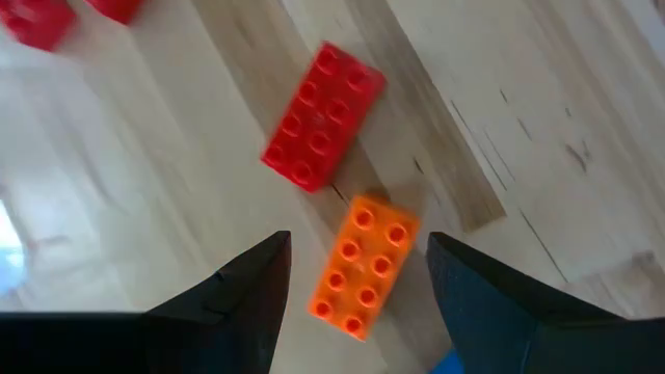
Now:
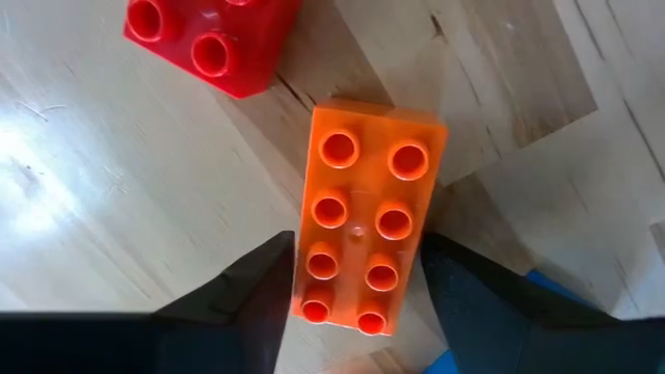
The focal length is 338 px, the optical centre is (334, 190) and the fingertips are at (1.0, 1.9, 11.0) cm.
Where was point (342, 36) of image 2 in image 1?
[367, 167]
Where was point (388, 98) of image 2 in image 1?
[389, 199]
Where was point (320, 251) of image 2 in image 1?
[337, 272]
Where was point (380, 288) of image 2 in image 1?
[365, 304]
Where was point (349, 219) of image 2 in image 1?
[358, 258]
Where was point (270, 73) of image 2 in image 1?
[328, 183]
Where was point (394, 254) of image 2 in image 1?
[377, 284]
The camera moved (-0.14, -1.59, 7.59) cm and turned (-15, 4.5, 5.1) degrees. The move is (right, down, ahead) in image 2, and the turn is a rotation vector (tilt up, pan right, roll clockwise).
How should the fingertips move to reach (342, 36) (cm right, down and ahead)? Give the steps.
Match in image 1: (367, 167)
Lens distortion: small
Without the rotation = (367, 167) rotated by (15, -4.5, -5.1) degrees = (335, 73)
Parallax in y = 73 − 36 = 37 px
Pixels from centre = 73 − 190 = -117 px
Depth = (focal length × move down − pixels from centre × move ahead) / parallax = (338 × (-1.59) − (-117) × 7.59) / 37 = (-537.42 − (-888.03)) / 37 = 350.61 / 37 = 9.5 cm
Right of the camera = (x − centre x) × depth / focal length = (342 − 334) × 9.5 / 338 = 0.2 cm
Down from the camera = (y − centre y) × depth / focal length = (36 − 190) × 9.5 / 338 = -4.3 cm
Offset = (right, down, depth) − fingertips = (0.2, -4.3, 9.5) − (1.0, 1.9, 11.0) = (-0.8, -6.2, -1.5) cm
Between the fingers? no
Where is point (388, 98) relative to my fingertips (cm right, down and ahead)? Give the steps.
Match in image 1: (389, 199)
Lens distortion: small
Without the rotation = (389, 199) rotated by (15, -4.5, -5.1) degrees = (360, 106)
Parallax in x = 360 − 388 = -28 px
Pixels from centre = 360 − 334 = 26 px
Depth = (focal length × move right − pixels from centre × move ahead) / parallax = (338 × (-0.14) − 26 × 7.59) / (-28) = (-47.32 − 197.34) / (-28) = -244.66 / (-28) = 8.7 cm
Right of the camera = (x − centre x) × depth / focal length = (388 − 334) × 8.7 / 338 = 1.4 cm
Down from the camera = (y − centre y) × depth / focal length = (98 − 190) × 8.7 / 338 = -2.4 cm
Offset = (right, down, depth) − fingertips = (1.4, -2.4, 8.7) − (1.0, 1.9, 11.0) = (0.4, -4.3, -2.3) cm
Between the fingers? no
